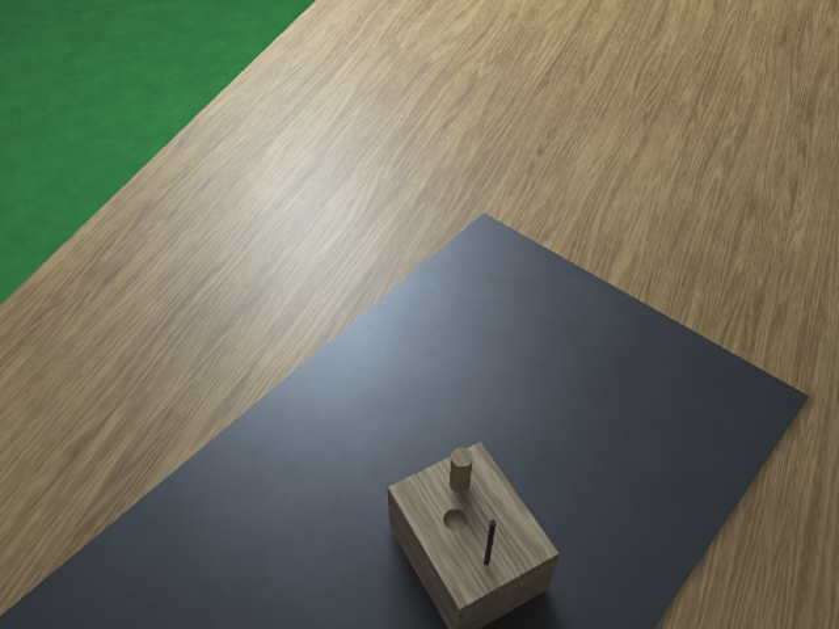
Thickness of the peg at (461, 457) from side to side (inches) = 0.6
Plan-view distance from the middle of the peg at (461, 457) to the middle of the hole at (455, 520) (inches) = 1.2
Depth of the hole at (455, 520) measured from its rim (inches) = 0.2
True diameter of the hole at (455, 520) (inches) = 0.7
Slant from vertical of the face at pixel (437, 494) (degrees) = 90
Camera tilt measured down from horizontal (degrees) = 50
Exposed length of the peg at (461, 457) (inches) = 1.6
